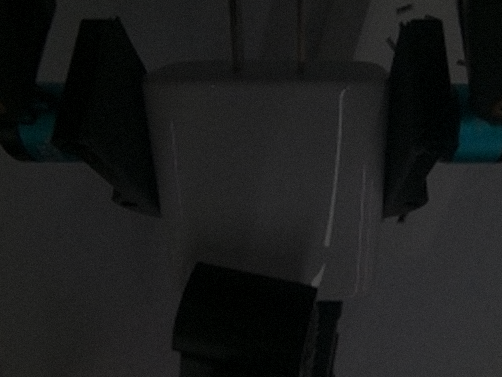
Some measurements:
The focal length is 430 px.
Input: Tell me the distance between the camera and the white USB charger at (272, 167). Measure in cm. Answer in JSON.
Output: {"result_cm": 8.6}
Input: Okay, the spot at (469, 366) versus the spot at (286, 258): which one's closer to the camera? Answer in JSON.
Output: {"result": "spot at (286, 258)"}
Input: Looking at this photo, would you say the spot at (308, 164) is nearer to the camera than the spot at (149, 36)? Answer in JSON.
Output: {"result": true}
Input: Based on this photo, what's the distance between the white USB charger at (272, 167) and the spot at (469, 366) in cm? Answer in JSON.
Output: {"result_cm": 40.3}
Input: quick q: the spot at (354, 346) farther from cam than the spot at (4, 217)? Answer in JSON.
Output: {"result": true}
